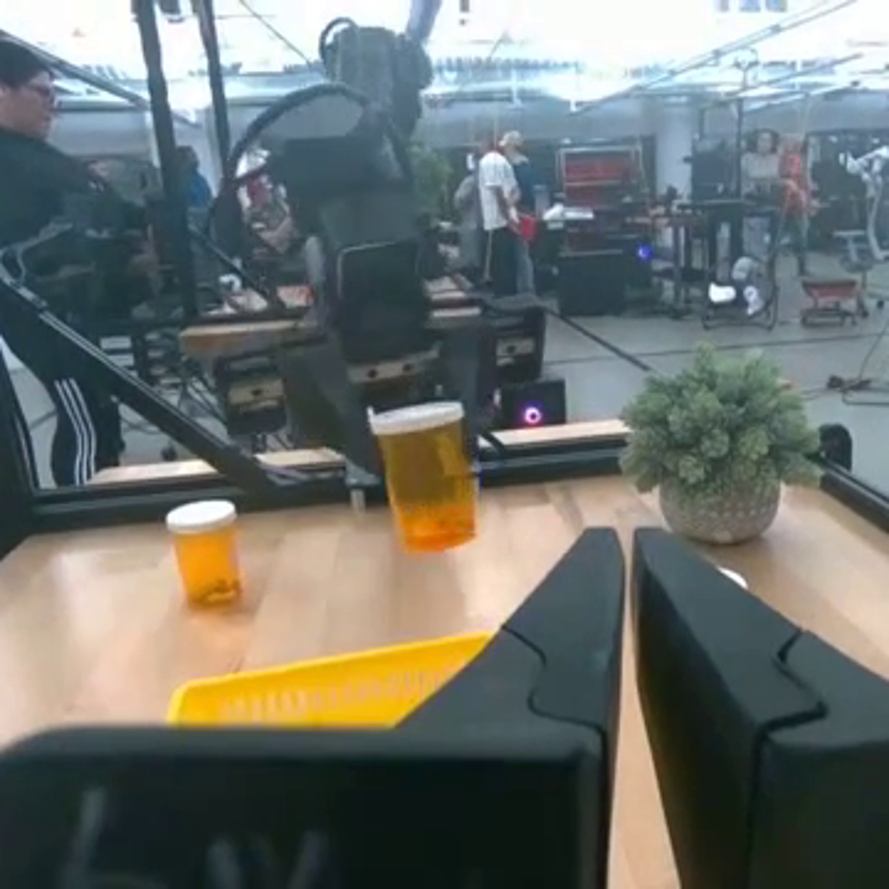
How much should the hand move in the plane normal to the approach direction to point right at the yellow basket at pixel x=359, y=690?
left: 9.8 centimeters, then down: 19.0 centimeters

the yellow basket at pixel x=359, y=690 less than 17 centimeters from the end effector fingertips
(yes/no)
no

